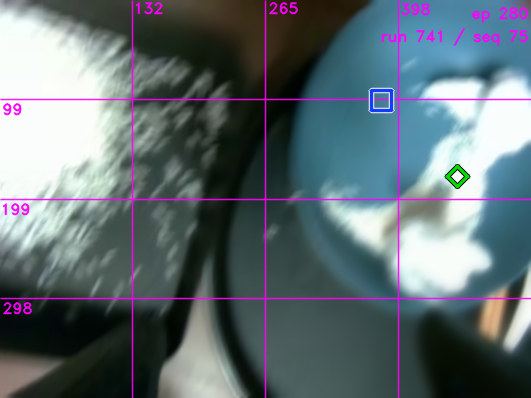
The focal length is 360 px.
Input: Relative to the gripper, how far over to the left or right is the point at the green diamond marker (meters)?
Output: Right: 0.125 m
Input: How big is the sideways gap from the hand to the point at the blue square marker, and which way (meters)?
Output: Right: 0.062 m
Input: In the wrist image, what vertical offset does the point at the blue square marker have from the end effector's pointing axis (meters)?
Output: Up: 0.024 m
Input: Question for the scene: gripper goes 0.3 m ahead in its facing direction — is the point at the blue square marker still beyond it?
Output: No
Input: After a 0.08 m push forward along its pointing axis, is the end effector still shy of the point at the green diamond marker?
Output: Yes
